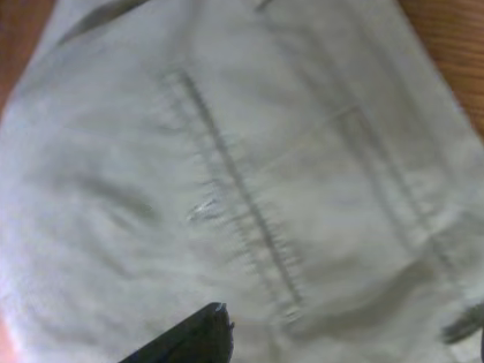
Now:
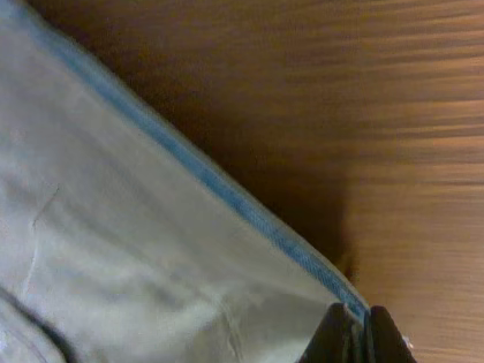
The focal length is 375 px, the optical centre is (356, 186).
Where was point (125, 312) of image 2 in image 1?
[332, 243]
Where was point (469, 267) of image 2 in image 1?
out of view
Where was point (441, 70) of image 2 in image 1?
out of view
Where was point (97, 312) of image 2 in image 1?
[300, 233]
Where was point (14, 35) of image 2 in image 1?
out of view
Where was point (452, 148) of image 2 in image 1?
out of view
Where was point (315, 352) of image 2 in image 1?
on the gripper
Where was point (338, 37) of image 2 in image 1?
out of view
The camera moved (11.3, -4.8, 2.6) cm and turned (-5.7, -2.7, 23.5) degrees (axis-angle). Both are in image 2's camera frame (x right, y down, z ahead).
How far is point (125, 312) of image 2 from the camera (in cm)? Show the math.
Same point in image 1: (332, 243)
Lens distortion: small
Without the rotation = (332, 243) rotated by (5.7, 2.7, -23.5) degrees = (366, 207)
Disparity in x = 366 − 125 = 241 px
Pixels from centre = 366 − 356 = 10 px
Depth = (focal length × move right − pixels from centre × move ahead) ÷ disparity = (375 × 11.3 − 10 × 2.6) ÷ 241 = (4237.5 − 26) ÷ 241 = 4211.5 ÷ 241 = 17.5 cm
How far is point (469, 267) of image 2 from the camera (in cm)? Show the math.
Same point in image 1: out of view, so can't triangulate
Depth by eye ≈ 11.6 cm
